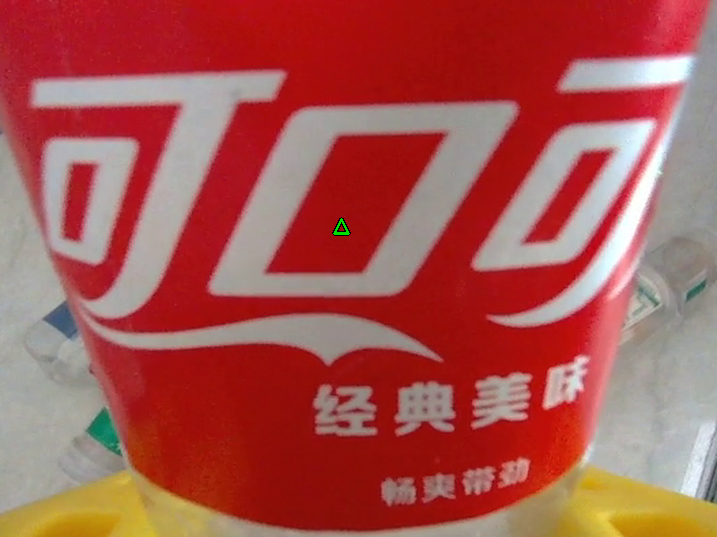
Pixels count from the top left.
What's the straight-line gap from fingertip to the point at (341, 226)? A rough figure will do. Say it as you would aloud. six centimetres
